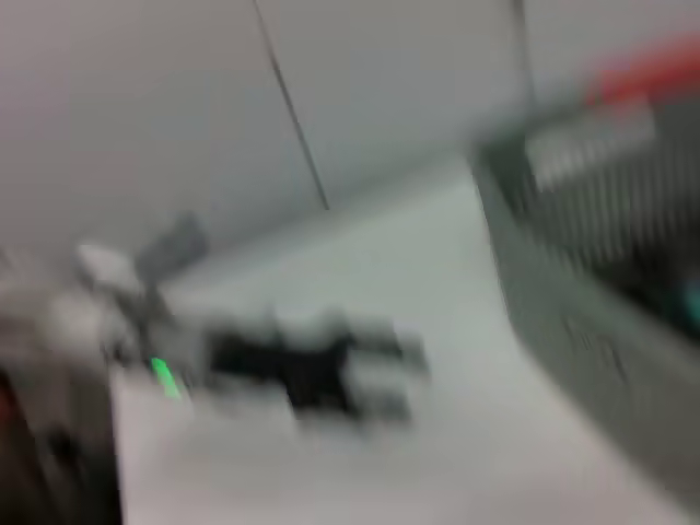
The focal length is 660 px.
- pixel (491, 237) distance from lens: 19.0 inches
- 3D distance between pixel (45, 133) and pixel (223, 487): 19.4 inches
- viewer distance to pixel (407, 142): 35.1 inches
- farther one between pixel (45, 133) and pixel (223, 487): pixel (45, 133)
